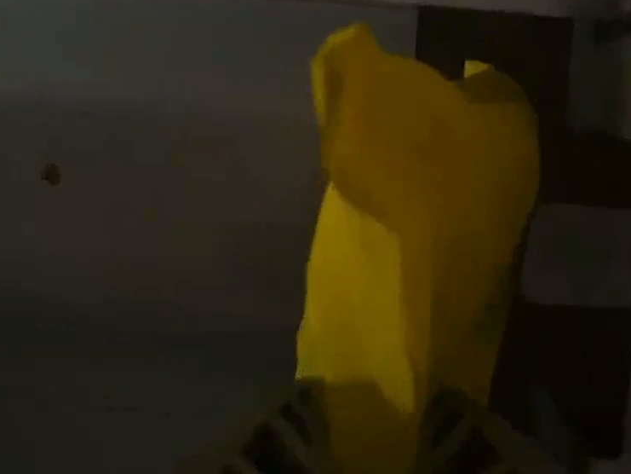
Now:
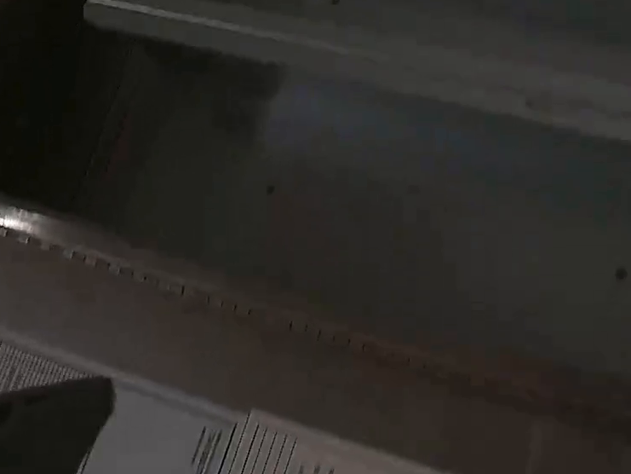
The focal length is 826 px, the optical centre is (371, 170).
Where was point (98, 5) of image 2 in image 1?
out of view
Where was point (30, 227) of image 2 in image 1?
out of view
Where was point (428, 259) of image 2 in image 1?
out of view
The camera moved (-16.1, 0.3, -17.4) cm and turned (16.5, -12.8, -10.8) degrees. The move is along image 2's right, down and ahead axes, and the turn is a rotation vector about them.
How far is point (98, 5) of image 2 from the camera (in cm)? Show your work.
In image 1: out of view, so can't triangulate
Depth by eye: about 39.9 cm
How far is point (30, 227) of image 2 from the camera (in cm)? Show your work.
In image 1: out of view, so can't triangulate
Depth by eye: about 35.2 cm
